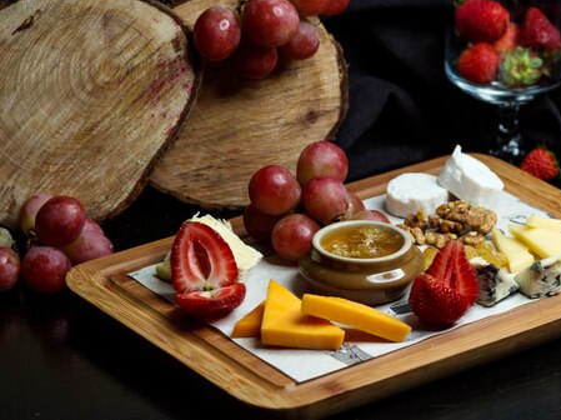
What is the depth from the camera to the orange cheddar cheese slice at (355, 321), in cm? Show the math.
Edge pixels: (301, 299), (409, 333)
Physical size parallel to the image plane ≈ 5.9 cm
Apparent size = sqrt((409 - 301)^2 + (333 - 299)^2) = 113 px
Focal length ≈ 1990 px
Distance from the camera = focal length * physical size / apparent size = 1990 * 5.9 / 113 = 103.9 cm
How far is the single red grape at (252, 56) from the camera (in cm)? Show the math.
Edge pixels: (233, 54), (275, 69)
Physical size parallel to the image plane ≈ 2.7 cm
Apparent size = sqrt((275 - 233)^2 + (69 - 54)^2) = 45 px
Distance from the camera = focal length * physical size / apparent size = 1990 * 2.7 / 45 = 119.4 cm
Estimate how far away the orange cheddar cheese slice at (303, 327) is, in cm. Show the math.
Edge pixels: (260, 330), (344, 331)
Physical size parallel to the image plane ≈ 4.4 cm
Apparent size = sqrt((344 - 260)^2 + (331 - 330)^2) = 84 px
Distance from the camera = focal length * physical size / apparent size = 1990 * 4.4 / 84 = 104.2 cm
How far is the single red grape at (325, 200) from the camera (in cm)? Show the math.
Edge pixels: (325, 176), (325, 225)
Physical size parallel to the image plane ≈ 2.8 cm
Apparent size = 225 - 176 = 49 px
Distance from the camera = focal length * physical size / apparent size = 1990 * 2.8 / 49 = 113.7 cm
